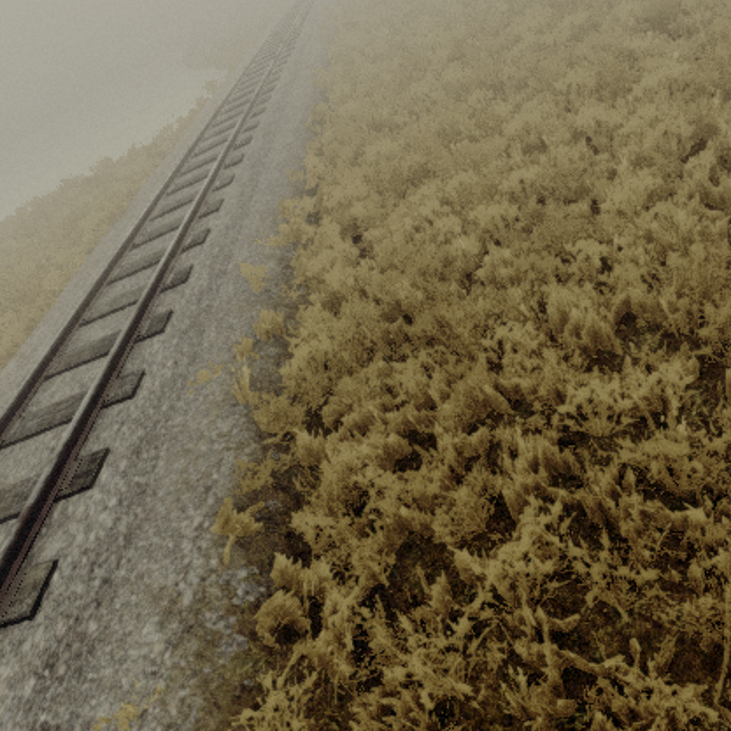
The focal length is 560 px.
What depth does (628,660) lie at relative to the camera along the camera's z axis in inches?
134

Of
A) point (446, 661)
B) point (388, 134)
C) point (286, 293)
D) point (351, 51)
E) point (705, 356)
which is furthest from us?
point (351, 51)

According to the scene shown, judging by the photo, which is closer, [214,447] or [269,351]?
[214,447]

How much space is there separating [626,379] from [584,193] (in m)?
3.42

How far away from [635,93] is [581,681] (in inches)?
279

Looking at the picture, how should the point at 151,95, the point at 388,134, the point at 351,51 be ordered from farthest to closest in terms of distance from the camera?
the point at 151,95 > the point at 351,51 > the point at 388,134

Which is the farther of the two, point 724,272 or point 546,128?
point 546,128

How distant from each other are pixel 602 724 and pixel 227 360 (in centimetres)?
493

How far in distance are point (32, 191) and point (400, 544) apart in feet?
112

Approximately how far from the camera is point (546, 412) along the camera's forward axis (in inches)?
183

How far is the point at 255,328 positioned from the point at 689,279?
451 cm

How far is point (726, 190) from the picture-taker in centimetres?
519

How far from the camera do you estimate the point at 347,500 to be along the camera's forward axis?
5108 millimetres

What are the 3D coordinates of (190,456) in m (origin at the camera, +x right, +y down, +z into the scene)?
(-1.70, 0.85, 5.66)

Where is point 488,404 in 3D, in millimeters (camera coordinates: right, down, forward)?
(1092, 314, 5024)

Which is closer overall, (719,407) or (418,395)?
(719,407)

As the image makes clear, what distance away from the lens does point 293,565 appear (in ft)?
14.7

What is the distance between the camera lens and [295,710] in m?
3.86

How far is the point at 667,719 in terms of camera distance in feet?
9.59

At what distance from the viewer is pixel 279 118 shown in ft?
46.4

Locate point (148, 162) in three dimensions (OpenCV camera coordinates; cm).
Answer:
(-684, -646, 1720)

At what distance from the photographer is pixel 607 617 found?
11.8ft

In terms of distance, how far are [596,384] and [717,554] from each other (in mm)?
1251
